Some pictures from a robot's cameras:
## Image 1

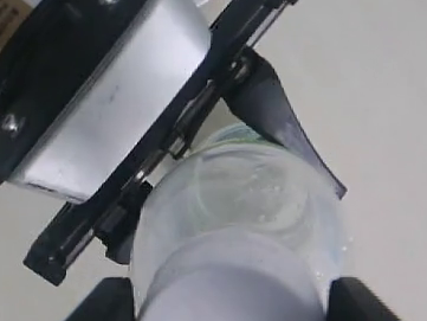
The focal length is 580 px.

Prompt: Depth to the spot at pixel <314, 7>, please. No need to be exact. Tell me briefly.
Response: 35 centimeters or so.

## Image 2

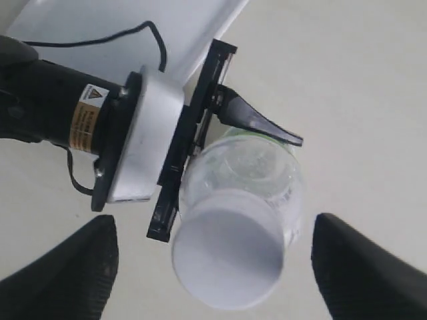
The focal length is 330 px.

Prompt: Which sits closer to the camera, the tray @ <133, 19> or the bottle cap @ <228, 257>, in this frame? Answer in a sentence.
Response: It looks like the bottle cap is nearer.

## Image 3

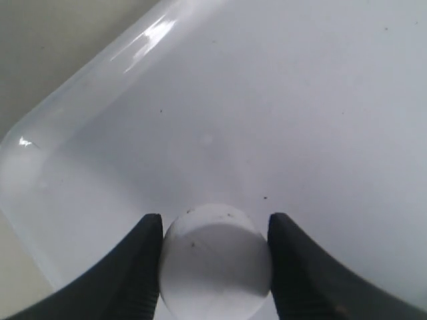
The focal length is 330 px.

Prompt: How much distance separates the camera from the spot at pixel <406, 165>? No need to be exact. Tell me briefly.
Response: Roughly 15 centimeters from the viewpoint.

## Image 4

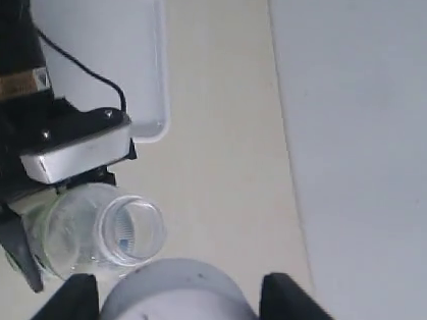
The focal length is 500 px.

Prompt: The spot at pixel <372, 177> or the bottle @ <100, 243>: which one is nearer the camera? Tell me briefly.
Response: Closer: the bottle @ <100, 243>

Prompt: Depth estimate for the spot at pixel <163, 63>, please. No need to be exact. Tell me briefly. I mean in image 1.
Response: About 17 centimeters from the camera.

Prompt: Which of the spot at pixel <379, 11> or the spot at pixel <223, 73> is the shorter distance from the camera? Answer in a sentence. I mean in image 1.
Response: Pretty sure it's the spot at pixel <223, 73>.

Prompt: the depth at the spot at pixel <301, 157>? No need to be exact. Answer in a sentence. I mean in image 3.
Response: It's roughly 15 centimeters from the lens.

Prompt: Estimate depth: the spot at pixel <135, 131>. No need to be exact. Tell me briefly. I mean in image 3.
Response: Somewhere near 17 centimeters.

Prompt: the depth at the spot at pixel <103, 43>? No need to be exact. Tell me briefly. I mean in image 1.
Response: Approximately 16 centimeters.

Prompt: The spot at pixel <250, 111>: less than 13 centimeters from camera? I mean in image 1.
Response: No

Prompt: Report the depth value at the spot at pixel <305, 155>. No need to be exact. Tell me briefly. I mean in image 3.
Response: Somewhere near 15 centimeters.

